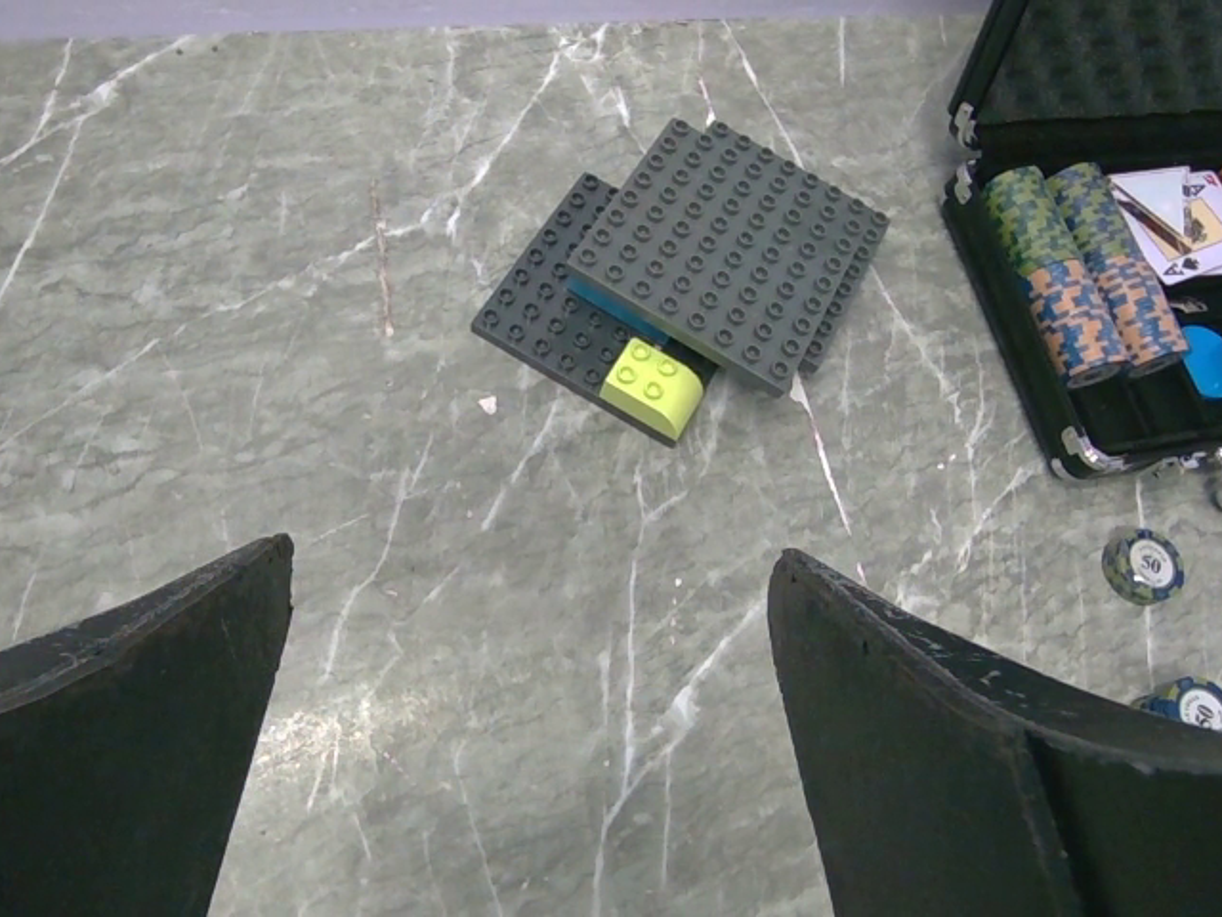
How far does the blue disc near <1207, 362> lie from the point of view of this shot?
50.4 centimetres
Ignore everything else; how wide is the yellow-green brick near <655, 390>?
4.7 centimetres
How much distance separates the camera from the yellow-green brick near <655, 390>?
42.5 centimetres
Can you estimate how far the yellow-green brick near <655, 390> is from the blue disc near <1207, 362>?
36.1 centimetres
